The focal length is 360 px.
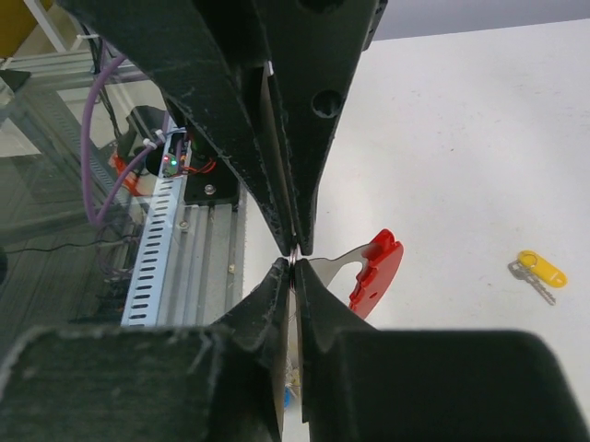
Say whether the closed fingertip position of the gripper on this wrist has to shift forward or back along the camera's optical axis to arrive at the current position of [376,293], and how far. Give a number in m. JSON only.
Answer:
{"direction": "forward", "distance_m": 0.082}

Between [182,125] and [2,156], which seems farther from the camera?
[2,156]

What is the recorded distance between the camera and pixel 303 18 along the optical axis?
0.063 meters

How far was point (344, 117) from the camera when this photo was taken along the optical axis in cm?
52.6

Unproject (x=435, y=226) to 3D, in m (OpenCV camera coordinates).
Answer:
(0.157, 0.004, 0.405)

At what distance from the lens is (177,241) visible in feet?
1.392

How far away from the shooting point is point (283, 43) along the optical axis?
7.0 centimetres

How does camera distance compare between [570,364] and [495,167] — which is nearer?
[570,364]

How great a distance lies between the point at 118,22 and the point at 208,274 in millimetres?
352

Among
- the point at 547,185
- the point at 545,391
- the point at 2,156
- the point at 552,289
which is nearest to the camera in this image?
the point at 545,391

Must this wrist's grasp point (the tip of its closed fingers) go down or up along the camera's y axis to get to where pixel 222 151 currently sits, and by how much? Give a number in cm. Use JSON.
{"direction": "up", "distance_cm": 3.8}

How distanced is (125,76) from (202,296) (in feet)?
1.694

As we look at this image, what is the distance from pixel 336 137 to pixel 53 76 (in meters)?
0.576

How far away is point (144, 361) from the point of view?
32 mm

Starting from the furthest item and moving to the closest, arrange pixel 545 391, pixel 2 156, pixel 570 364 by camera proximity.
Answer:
pixel 2 156 → pixel 570 364 → pixel 545 391

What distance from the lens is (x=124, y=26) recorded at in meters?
0.063

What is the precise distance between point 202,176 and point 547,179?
0.432 m

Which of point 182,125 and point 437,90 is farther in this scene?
point 437,90

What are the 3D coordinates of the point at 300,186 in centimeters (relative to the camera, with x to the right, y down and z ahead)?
(0.1, -1.2, 11.5)

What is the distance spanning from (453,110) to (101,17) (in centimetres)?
54.0

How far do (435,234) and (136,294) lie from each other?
0.335 metres

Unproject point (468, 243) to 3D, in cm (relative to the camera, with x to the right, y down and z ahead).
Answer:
(18.8, 2.2, 39.0)

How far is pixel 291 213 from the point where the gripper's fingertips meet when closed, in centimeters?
2.9

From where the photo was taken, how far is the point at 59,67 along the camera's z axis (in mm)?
688

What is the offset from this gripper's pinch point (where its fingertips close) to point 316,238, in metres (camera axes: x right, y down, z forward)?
(0.025, -0.001, 0.260)

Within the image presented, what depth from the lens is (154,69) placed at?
0.075 meters

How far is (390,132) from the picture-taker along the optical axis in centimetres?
50.0
